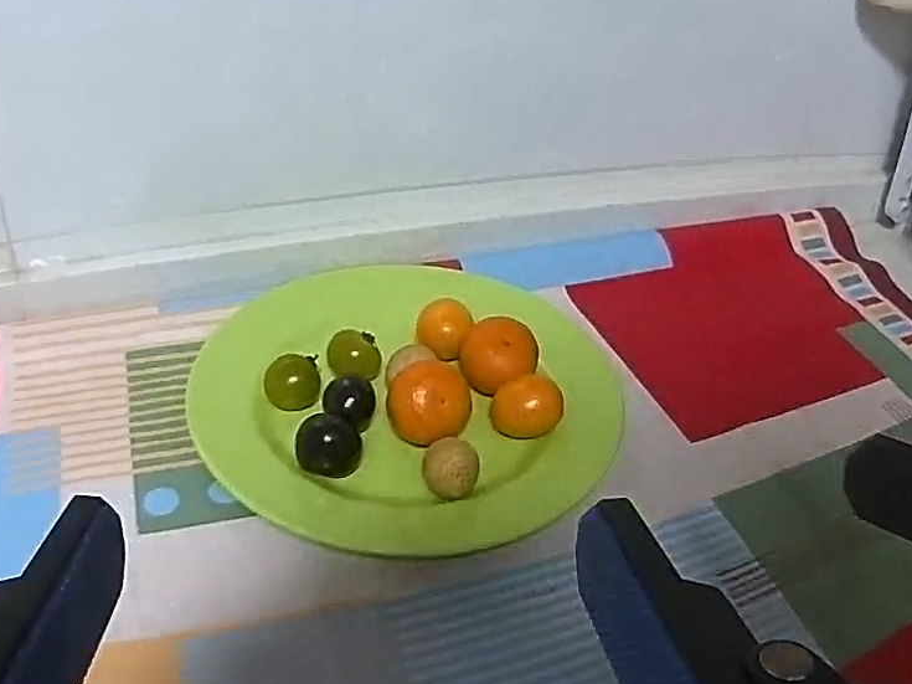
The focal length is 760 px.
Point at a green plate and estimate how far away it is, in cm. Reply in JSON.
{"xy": [382, 507], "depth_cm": 32.4}
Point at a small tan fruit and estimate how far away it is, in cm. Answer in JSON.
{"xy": [452, 467], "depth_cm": 32.2}
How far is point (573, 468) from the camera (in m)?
0.33
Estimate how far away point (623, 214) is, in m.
0.50
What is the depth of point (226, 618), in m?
0.28
